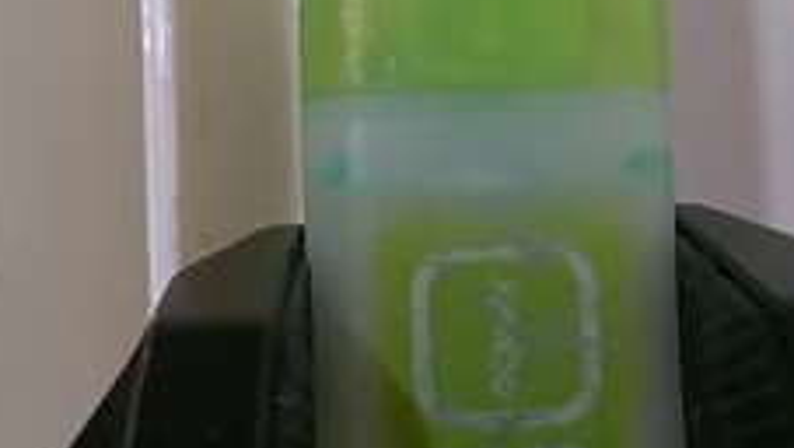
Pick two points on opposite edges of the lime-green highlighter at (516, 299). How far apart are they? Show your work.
Physical span ≈ 2.3 cm
Edge pixels: (313, 302), (673, 298)
Span in the image = sqrt((673 - 313)^2 + (302 - 298)^2) = 360 px
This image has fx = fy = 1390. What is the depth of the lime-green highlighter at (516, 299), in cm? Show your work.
Distance = focal length * physical span / span in the image = 1390 * 2.3 / 360 = 8.9 cm
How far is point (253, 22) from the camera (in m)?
0.13
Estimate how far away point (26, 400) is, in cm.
12.9
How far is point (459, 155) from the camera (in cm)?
9.0
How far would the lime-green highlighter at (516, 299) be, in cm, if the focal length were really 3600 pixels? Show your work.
Distance = focal length * physical span / span in the image = 3600 * 2.3 / 360 = 23.0 cm
